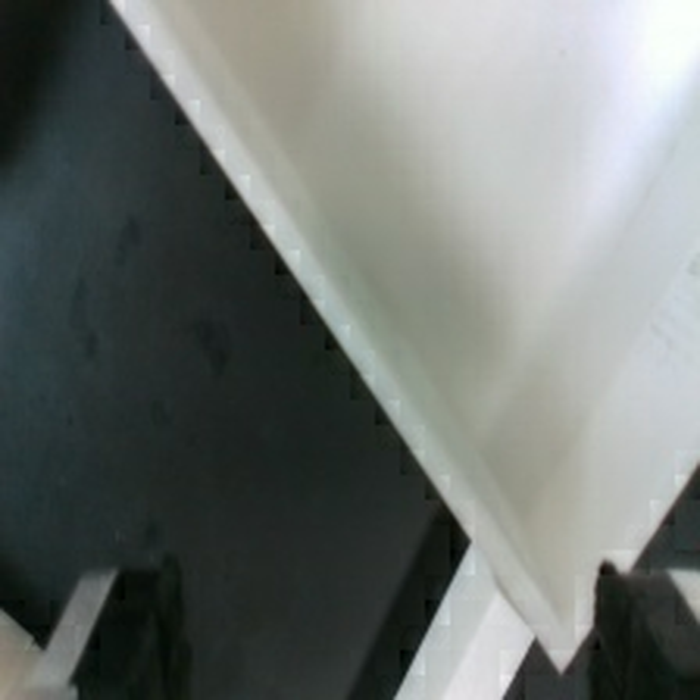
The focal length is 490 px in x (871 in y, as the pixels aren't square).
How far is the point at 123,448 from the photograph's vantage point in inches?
8.72

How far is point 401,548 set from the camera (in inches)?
9.09

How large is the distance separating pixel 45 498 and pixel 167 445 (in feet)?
0.192

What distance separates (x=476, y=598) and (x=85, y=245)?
0.186 meters

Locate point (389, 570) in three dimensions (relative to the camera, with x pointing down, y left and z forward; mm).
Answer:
(60, -16, 232)

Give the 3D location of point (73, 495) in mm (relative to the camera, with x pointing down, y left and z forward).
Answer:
(39, 128, 225)

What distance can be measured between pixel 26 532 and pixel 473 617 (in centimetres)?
20.4

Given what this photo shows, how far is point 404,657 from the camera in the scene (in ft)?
0.786

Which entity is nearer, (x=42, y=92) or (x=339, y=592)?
(x=42, y=92)

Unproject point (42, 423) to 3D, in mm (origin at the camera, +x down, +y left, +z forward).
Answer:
(20, 138, 219)

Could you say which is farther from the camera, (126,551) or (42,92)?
(126,551)

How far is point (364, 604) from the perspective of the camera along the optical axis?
23.5 cm

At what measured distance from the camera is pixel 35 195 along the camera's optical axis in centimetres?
20.3

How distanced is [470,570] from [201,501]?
124mm

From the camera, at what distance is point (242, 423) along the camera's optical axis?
0.220m

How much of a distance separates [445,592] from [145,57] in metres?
0.185

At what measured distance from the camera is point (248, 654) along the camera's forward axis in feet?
0.783

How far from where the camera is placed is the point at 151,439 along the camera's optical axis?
0.725 ft

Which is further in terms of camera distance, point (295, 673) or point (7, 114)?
point (295, 673)

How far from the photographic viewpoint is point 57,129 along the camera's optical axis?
199mm

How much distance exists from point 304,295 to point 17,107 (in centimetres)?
12.2
